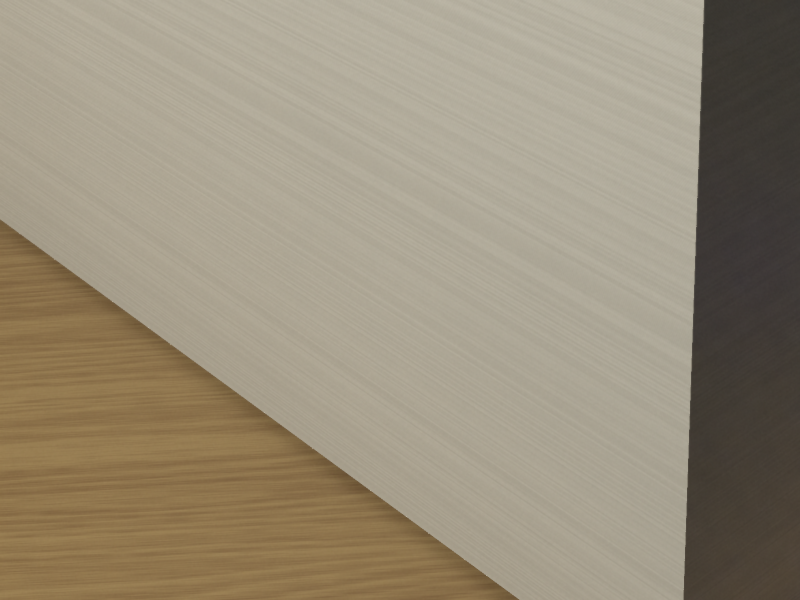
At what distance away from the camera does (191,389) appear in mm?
474

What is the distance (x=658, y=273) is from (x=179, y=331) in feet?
0.618

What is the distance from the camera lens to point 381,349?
40.3 centimetres

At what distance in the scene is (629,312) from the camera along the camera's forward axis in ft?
1.082

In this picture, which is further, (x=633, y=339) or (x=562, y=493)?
(x=562, y=493)

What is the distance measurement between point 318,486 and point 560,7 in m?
0.167

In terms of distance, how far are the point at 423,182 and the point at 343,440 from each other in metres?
0.092

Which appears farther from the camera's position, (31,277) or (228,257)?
(31,277)

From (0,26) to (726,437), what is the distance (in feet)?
0.771

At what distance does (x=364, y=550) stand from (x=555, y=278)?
0.348 feet

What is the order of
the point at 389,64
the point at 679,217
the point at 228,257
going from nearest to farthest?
1. the point at 679,217
2. the point at 389,64
3. the point at 228,257

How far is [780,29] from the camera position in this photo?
0.299 meters

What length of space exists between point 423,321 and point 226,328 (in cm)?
8.6

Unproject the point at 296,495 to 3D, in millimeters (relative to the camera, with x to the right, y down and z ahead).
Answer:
(-24, 45, 438)

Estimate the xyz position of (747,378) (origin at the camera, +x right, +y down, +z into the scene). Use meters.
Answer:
(0.062, 0.014, 0.337)

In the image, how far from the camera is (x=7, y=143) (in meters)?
0.512

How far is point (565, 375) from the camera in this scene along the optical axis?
35.3 cm

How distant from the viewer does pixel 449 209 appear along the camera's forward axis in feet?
1.179

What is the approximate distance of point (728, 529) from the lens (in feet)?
1.166

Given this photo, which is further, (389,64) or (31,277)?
(31,277)

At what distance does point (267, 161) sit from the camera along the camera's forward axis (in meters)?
0.406

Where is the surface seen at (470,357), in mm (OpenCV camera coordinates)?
(14, 11, 376)

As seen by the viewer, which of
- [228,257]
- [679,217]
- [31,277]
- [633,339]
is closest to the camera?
[679,217]
